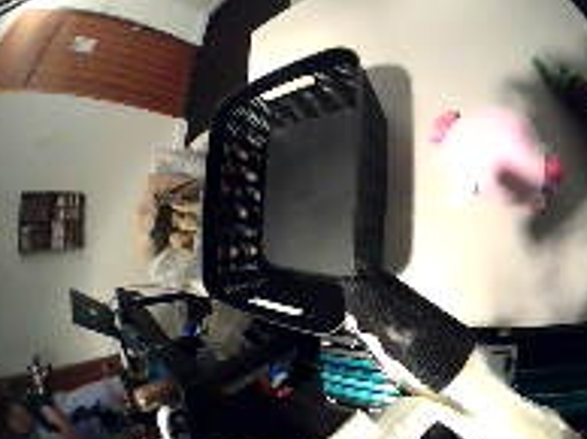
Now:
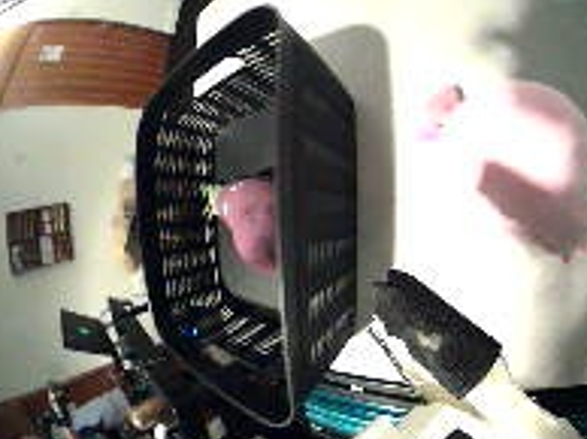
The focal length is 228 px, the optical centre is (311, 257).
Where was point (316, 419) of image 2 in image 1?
[332, 390]
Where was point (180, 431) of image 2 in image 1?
[183, 416]
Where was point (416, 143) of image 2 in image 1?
[427, 152]
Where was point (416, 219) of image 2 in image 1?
[426, 200]
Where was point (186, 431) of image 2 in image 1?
[188, 418]
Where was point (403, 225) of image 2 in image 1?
[418, 205]
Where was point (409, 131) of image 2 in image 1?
[423, 144]
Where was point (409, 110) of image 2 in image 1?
[424, 130]
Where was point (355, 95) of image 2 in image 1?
[387, 118]
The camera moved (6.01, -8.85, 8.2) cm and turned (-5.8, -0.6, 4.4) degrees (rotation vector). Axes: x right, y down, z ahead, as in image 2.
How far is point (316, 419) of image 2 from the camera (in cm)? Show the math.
Match in image 1: (332, 390)
Lens distortion: too large to triangulate
Depth by eye ≈ 40.5 cm
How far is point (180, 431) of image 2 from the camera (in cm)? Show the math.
Match in image 1: (183, 416)
Lens distortion: too large to triangulate
Depth by eye ≈ 59.5 cm
